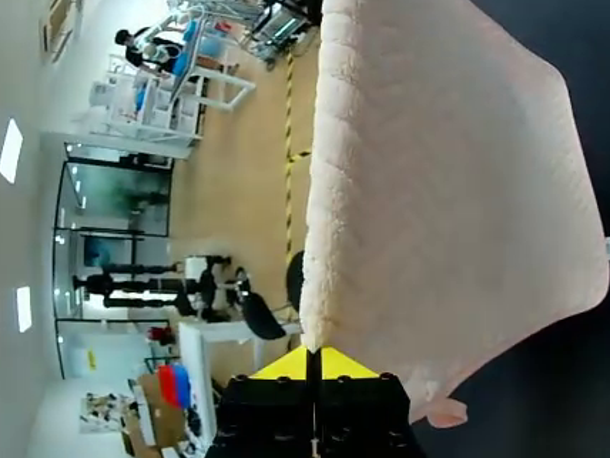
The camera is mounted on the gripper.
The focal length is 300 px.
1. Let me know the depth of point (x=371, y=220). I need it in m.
0.14
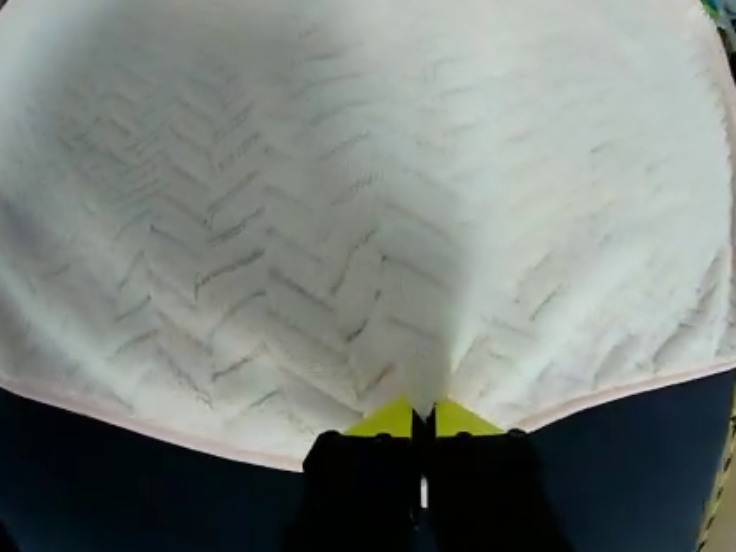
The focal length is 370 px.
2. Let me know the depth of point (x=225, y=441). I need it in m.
0.15
